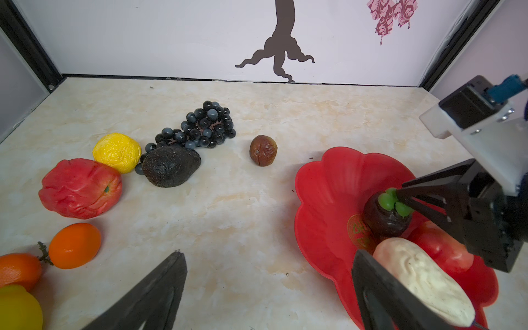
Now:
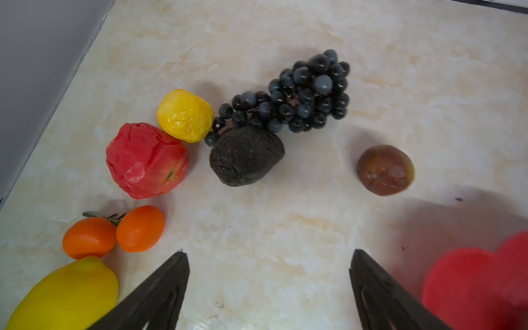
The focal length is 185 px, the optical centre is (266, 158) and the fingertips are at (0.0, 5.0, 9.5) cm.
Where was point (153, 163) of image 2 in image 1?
[93, 174]
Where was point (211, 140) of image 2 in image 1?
[141, 167]
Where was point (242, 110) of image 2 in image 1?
[164, 141]
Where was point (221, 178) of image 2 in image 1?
[154, 182]
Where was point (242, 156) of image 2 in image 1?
[168, 156]
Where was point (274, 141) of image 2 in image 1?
[191, 151]
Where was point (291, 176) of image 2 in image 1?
[210, 176]
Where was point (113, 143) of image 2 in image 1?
[53, 170]
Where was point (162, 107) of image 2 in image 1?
[97, 145]
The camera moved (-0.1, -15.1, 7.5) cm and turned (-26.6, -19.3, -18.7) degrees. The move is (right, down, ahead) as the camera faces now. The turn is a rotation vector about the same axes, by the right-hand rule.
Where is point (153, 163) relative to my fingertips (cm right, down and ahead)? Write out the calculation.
Same point in image 1: (93, 174)
Lens distortion: small
Corrected for the turn = (93, 174) rotated by (26.6, 19.3, 18.7) degrees = (188, 48)
Disparity in y = 48 − 163 = -115 px
Pixels from centre = 48 − 158 = -110 px
Depth = (focal length × move down − pixels from centre × move ahead) ÷ disparity = (185 × (-15.1) − (-110) × 7.5) ÷ (-115) = (-2793.5 − (-825)) ÷ (-115) = -1968.5 ÷ (-115) = 17.1 cm
Right of the camera = (x − centre x) × depth ÷ focal length = (153 − 266) × 17.1 ÷ 185 = -10.4 cm
Down from the camera = (y − centre y) × depth ÷ focal length = (163 − 158) × 17.1 ÷ 185 = 0.5 cm
From the fingertips = (right, down, depth) − fingertips = (-10.4, 0.5, 17.1) − (0.0, 5.0, 9.5) = (-10.4, -4.5, 7.6) cm
Would the fingertips close on that exact spot? no
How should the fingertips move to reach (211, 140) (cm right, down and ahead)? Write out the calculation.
Same point in image 1: (141, 167)
Lens distortion: small
Corrected for the turn = (141, 167) rotated by (26.6, 19.3, 18.7) degrees = (225, 51)
Disparity in y = 51 − 140 = -89 px
Pixels from centre = 51 − 158 = -107 px
Depth = (focal length × move down − pixels from centre × move ahead) ÷ disparity = (185 × (-15.1) − (-107) × 7.5) ÷ (-89) = (-2793.5 − (-802.5)) ÷ (-89) = -1991 ÷ (-89) = 22.4 cm
Right of the camera = (x − centre x) × depth ÷ focal length = (211 − 266) × 22.4 ÷ 185 = -6.7 cm
Down from the camera = (y − centre y) × depth ÷ focal length = (140 − 158) × 22.4 ÷ 185 = -2.2 cm
From the fingertips = (right, down, depth) − fingertips = (-6.7, -2.2, 22.4) − (0.0, 5.0, 9.5) = (-6.7, -7.2, 12.9) cm
Would the fingertips close on that exact spot? no
